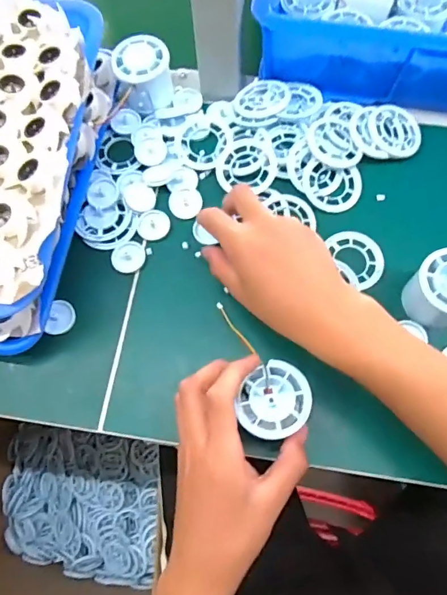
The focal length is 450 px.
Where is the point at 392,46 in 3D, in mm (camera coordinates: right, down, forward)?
(154, -229, 411)

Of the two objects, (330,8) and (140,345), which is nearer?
(140,345)

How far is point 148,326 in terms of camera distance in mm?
408

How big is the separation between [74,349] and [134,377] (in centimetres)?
6.8

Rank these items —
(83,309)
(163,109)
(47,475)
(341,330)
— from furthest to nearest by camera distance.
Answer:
(47,475)
(163,109)
(83,309)
(341,330)

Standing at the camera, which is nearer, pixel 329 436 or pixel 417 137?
pixel 329 436

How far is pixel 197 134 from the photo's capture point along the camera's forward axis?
45.9 centimetres

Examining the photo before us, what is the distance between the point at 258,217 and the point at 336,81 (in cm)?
24.5

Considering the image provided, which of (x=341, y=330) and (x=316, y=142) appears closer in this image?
(x=341, y=330)

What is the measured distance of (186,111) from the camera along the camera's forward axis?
1.566 feet

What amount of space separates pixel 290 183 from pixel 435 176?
151mm

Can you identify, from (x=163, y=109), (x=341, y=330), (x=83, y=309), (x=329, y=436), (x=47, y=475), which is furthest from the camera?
(x=47, y=475)

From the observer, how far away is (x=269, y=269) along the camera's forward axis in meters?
0.317

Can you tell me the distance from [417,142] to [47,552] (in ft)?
2.995

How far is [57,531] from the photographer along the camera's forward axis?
0.866m

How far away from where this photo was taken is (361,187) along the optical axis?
43.9 centimetres

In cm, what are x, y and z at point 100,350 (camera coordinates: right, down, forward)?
(-11.5, 4.9, 42.1)

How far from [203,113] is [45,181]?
189 millimetres

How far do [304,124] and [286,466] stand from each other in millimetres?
324

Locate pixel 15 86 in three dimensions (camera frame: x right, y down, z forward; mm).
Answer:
(-186, -188, 402)

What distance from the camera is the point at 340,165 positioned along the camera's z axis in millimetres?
437

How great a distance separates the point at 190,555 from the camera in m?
0.295

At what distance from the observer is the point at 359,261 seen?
41.6 cm
